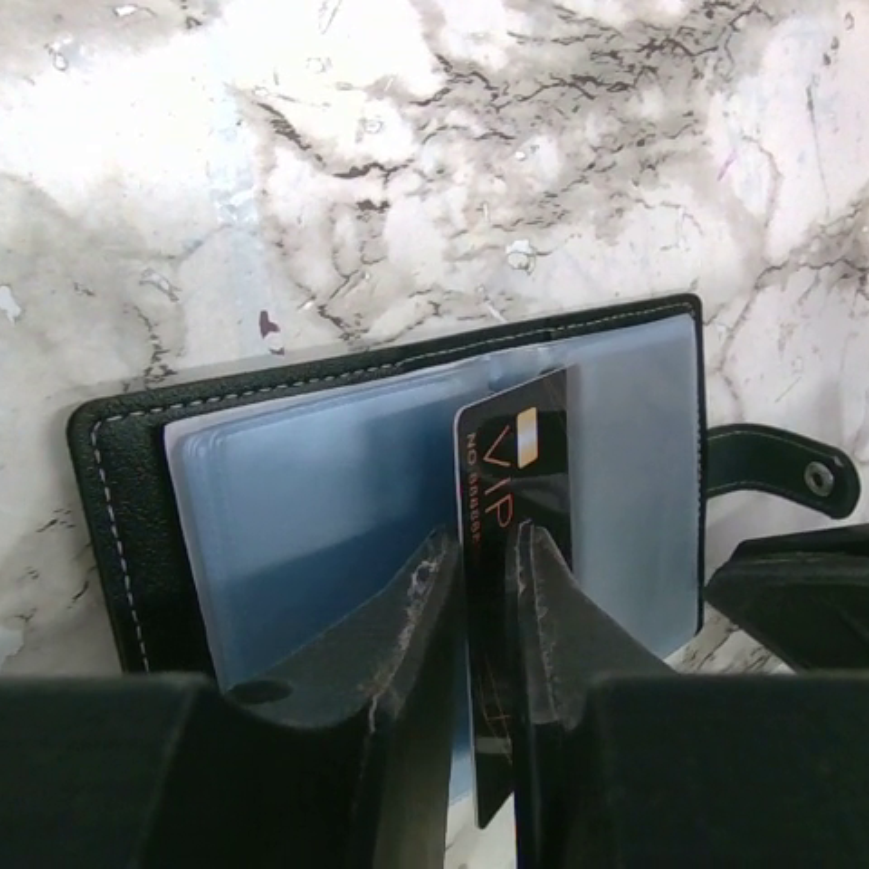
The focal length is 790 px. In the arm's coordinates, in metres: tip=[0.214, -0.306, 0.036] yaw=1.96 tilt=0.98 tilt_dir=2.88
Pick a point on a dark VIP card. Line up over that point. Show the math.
Dark VIP card: at (513, 426)
Where the gripper would land: (417, 520)
Error right in the picture ≈ 0.005 m
Error up in the picture ≈ 0.022 m
Picture right, in the arm's axes = (cos(yaw), sin(yaw)) = (cos(1.96), sin(1.96)) = (-0.379, 0.925)
Picture up, in the arm's axes = (-sin(yaw), cos(yaw)) = (-0.925, -0.379)
Move = error right · picture right + error up · picture up = 0.005 · (-0.379, 0.925) + 0.022 · (-0.925, -0.379) = (-0.022, -0.004) m
Target = tip + move = (0.214, -0.306) + (-0.022, -0.004) = (0.192, -0.310) m
Length of the move = √((-0.022)² + (-0.004)²) = 0.022 m
Already lined up (within 0.02 m)? 0.022 ≥ 0.02, so no
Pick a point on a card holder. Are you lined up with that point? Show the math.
Card holder: at (748, 457)
Where the gripper would land: (417, 520)
Error right in the picture ≈ 0.108 m
Error up in the picture ≈ 0.003 m
Picture right, in the arm's axes = (cos(yaw), sin(yaw)) = (cos(1.96), sin(1.96)) = (-0.379, 0.925)
Picture up, in the arm's axes = (-sin(yaw), cos(yaw)) = (-0.925, -0.379)
Move = error right · picture right + error up · picture up = 0.108 · (-0.379, 0.925) + 0.003 · (-0.925, -0.379) = (-0.044, 0.099) m
Target = tip + move = (0.214, -0.306) + (-0.044, 0.099) = (0.170, -0.207) m
Length of the move = √((-0.044)² + 0.099²) = 0.108 m
Lined up (within 0.02 m)? 0.108 ≥ 0.02, so no
